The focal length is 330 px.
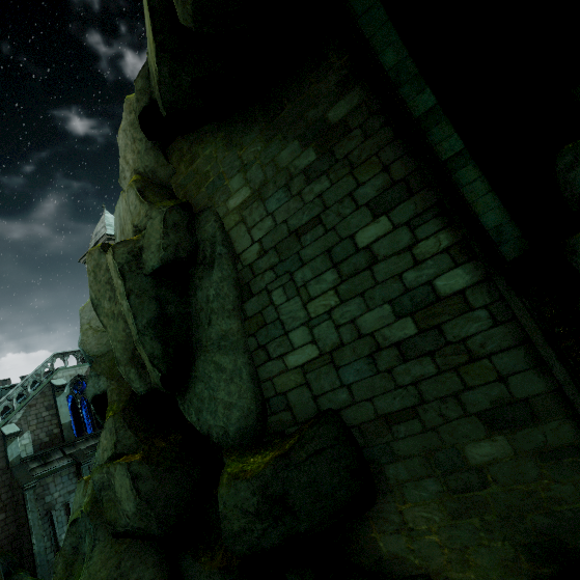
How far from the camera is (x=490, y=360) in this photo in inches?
252

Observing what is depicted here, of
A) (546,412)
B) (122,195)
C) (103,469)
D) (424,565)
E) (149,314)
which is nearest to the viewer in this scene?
(546,412)

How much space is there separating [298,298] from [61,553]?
1205cm

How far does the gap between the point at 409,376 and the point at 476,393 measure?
49.4 inches

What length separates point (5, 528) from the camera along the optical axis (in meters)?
19.4

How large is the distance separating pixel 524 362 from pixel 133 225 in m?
10.9

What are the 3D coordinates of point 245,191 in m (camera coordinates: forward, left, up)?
(9.43, 1.30, 2.86)

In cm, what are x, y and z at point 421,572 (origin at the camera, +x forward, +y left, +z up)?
(711, -270, -578)

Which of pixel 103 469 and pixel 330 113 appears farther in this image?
pixel 103 469

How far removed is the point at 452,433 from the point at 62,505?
2482 centimetres

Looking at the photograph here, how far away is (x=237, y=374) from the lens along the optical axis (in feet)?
30.7

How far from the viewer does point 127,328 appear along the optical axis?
34.6ft

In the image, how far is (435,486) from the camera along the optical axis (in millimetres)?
6948

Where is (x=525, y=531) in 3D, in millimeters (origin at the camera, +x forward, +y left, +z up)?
(6189, -4214, -4316)

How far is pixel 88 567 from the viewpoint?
10.1 meters

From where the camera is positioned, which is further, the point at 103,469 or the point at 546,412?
the point at 103,469

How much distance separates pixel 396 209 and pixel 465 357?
335 centimetres

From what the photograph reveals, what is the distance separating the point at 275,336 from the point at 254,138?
559 cm

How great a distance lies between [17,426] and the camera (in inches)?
839

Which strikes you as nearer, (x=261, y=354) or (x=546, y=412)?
(x=546, y=412)

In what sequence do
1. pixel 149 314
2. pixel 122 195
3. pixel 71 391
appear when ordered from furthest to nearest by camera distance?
1. pixel 71 391
2. pixel 122 195
3. pixel 149 314

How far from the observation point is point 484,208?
5.97m

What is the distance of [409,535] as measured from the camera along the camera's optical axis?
723cm
